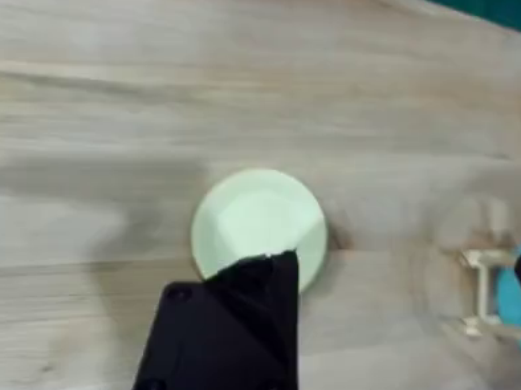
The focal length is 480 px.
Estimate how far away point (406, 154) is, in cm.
46.1
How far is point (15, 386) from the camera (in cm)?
34.1
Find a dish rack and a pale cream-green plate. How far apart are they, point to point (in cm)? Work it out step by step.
Dish rack: pixel (483, 296), depth ≈ 48.4 cm
Pale cream-green plate: pixel (259, 223), depth ≈ 40.5 cm
Offset in the image plane ≈ 23.0 cm
Depth offset = 48.4 - 40.5 = 7.9 cm
Straight-line distance = √(offset in the image plane² + depth offset²) = √(23.0² + 7.9²) = 24.3 cm
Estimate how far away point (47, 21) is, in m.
0.351
